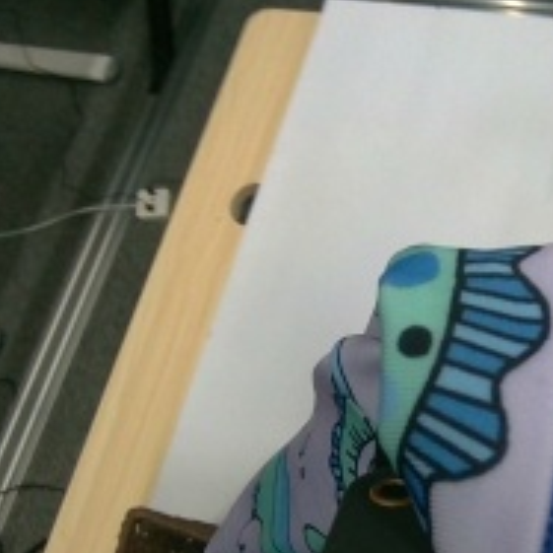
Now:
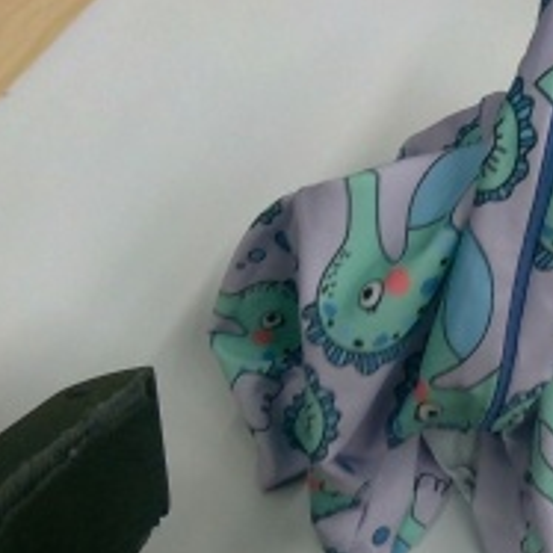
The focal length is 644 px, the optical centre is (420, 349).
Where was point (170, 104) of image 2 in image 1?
[293, 310]
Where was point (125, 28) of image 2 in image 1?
[254, 270]
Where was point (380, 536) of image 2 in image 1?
hidden
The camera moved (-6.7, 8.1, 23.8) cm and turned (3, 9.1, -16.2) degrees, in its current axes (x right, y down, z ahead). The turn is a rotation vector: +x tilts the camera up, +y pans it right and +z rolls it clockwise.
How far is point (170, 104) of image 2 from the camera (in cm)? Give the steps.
In image 1: (293, 310)
Lens distortion: small
With the camera's turn undone = (293, 310) rotated by (-3, -9.1, 16.2) degrees = (196, 292)
Shift in y = 292 - 104 = 188 px
Pixels from centre = 292 - 349 = -57 px
Depth = (focal length × move down - pixels from centre × move ahead) / shift = (644 × 8.1 - (-57) × 23.8) / 188 = (5216.4 - (-1356.6)) / 188 = 6573 / 188 = 35.0 cm
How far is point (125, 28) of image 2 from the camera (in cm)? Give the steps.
In image 1: (254, 270)
Lens distortion: small
With the camera's turn undone = (254, 270) rotated by (-3, -9.1, 16.2) degrees = (168, 241)
Shift in y = 241 - 28 = 213 px
Pixels from centre = 241 - 349 = -108 px
Depth = (focal length × move down - pixels from centre × move ahead) / shift = (644 × 8.1 - (-108) × 23.8) / 213 = (5216.4 - (-2570.4)) / 213 = 7786.8 / 213 = 36.6 cm
